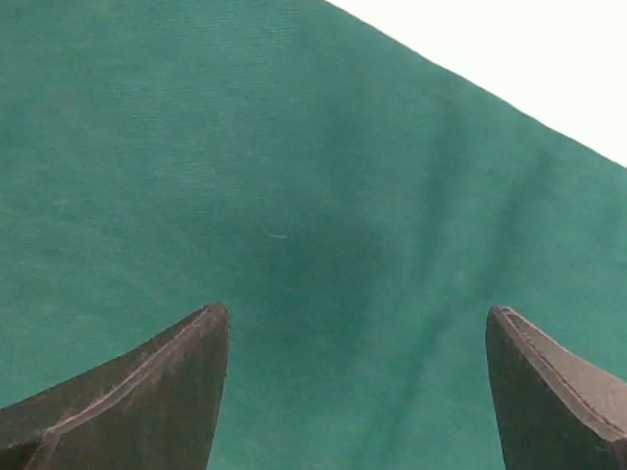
The approach-axis offset between the TCP and the dark green cloth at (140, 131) is 6 cm.
To line up with the dark green cloth, the gripper must shift left.
